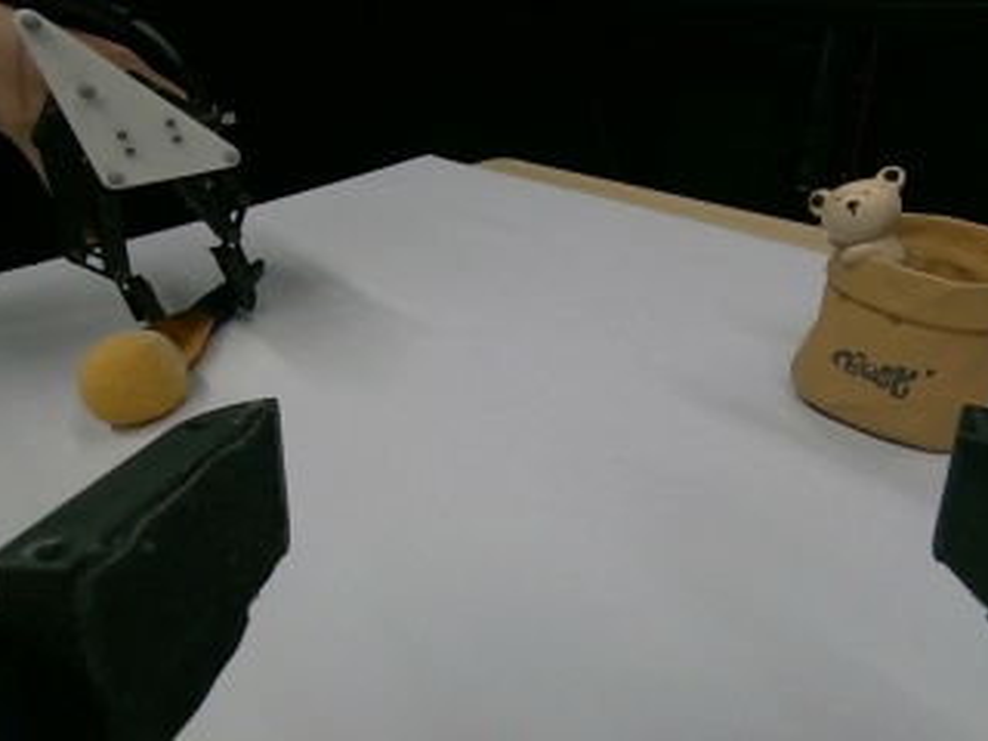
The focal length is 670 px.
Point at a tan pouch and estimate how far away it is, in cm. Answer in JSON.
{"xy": [909, 347], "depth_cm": 25.5}
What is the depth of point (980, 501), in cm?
8.2
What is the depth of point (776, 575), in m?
0.23
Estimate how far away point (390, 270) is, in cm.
46.3
